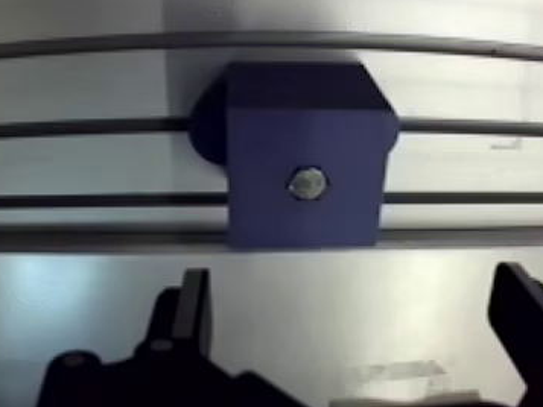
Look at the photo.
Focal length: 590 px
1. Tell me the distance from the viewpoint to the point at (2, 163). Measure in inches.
roughly 13.1 in
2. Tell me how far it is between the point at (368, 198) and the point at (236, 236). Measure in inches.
roughly 2.6 in
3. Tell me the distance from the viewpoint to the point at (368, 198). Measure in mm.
roughly 278 mm
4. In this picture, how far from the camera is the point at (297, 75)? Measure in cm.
roughly 29.1 cm
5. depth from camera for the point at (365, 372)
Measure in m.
roughly 0.433 m
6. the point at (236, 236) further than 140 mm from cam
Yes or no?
yes
